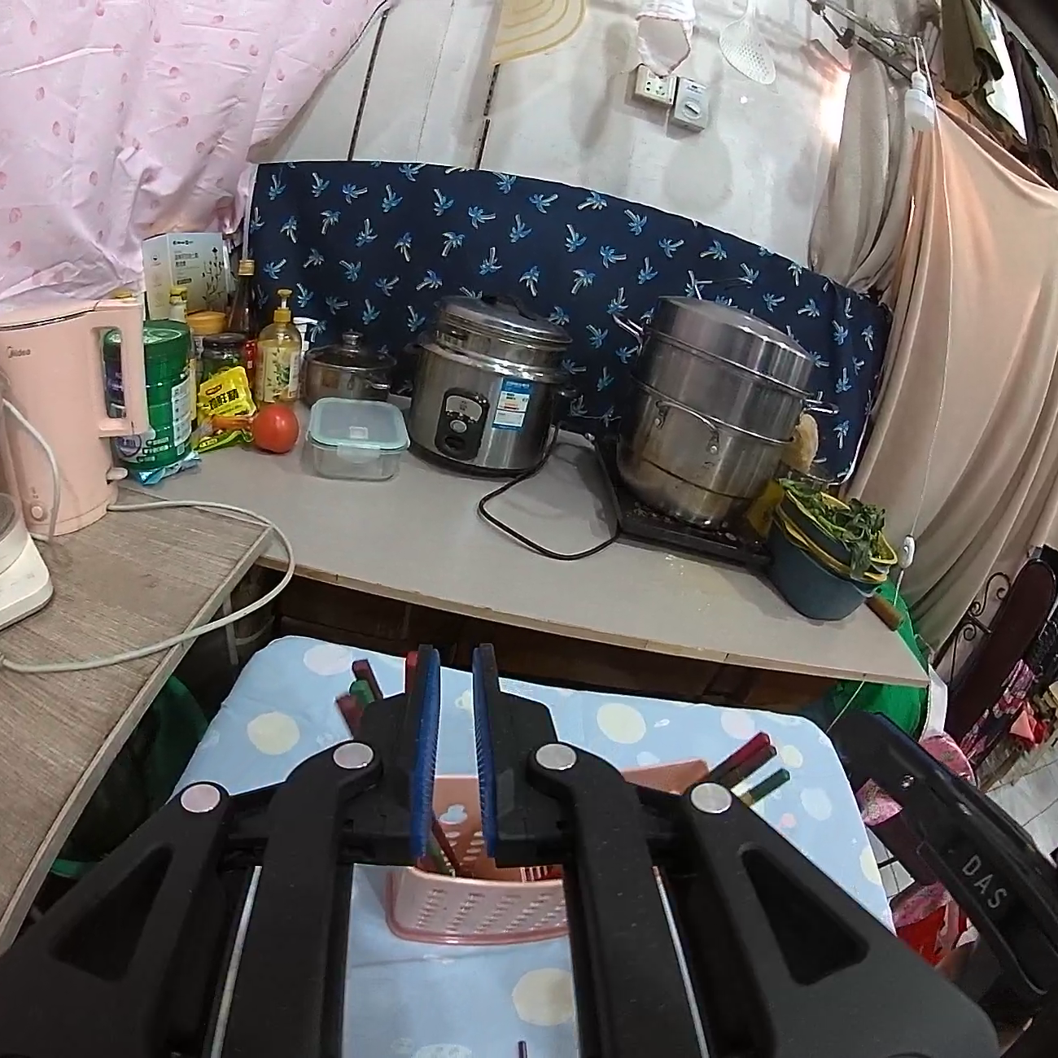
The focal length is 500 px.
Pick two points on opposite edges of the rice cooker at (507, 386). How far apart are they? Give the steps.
Physical span ≈ 23.4 cm
Endpoints: (415, 376), (563, 393)
Apparent span = √((563 − 415)² + (393 − 376)²) = 149 px
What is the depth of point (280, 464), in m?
0.718
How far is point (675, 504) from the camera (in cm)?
70.0
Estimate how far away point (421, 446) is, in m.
0.796
